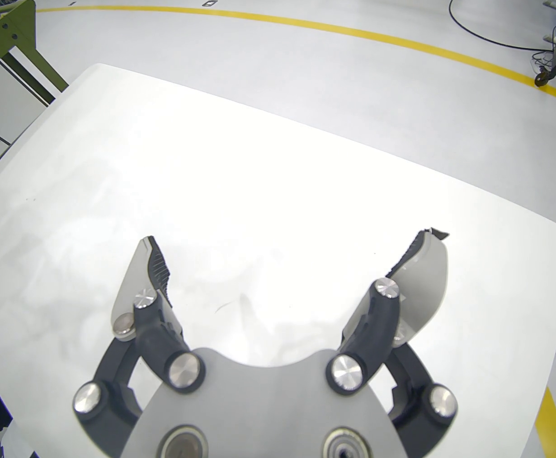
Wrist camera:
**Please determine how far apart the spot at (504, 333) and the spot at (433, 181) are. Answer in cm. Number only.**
19

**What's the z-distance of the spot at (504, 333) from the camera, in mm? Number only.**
216

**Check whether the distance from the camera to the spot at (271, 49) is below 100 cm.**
No

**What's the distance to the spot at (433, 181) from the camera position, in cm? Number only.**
28

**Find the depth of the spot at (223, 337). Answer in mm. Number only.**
257

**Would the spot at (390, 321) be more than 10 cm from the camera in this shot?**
No

